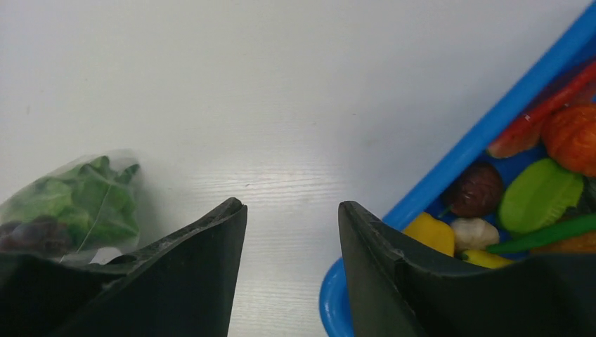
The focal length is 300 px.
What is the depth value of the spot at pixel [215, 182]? 40.0 cm
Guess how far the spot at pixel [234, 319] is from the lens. 37.2 cm
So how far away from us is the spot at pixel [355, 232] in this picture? 11.1 cm
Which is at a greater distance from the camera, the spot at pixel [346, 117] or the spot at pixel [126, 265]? The spot at pixel [346, 117]
